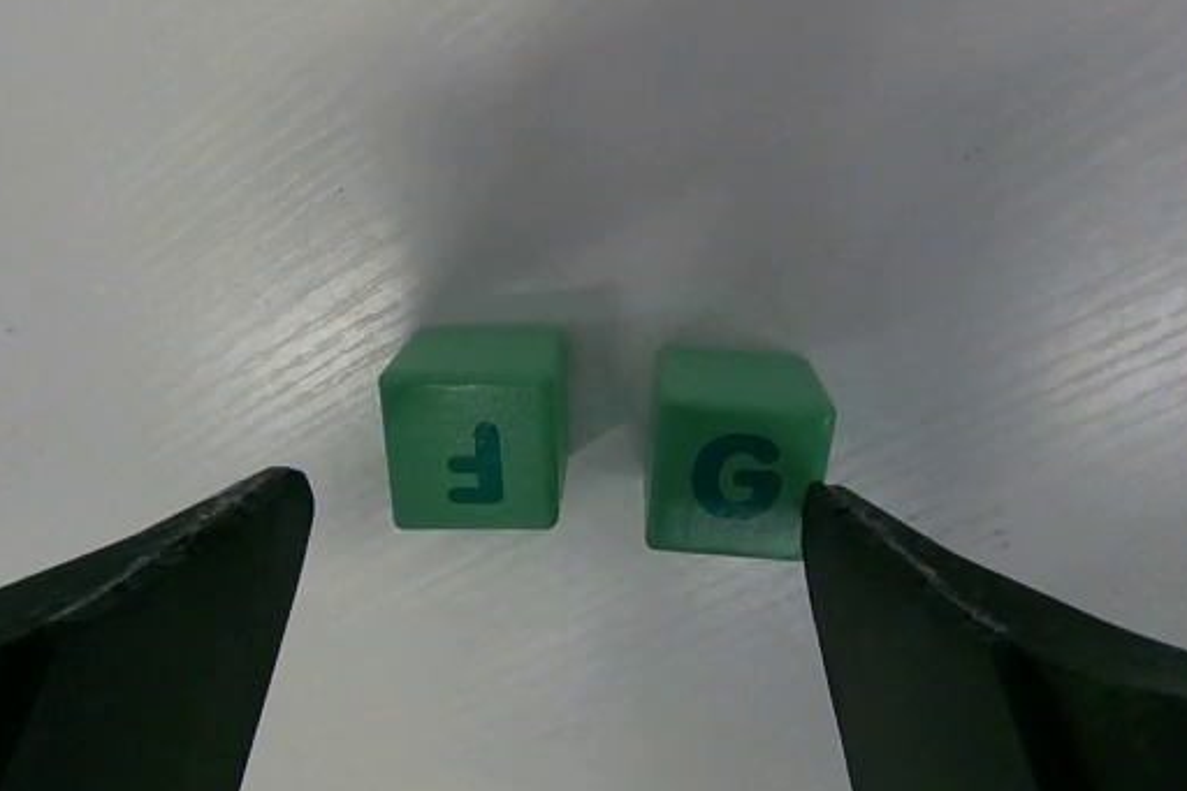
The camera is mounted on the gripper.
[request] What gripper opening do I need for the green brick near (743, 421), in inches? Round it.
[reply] 1
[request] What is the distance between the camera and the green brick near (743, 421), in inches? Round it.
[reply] 6
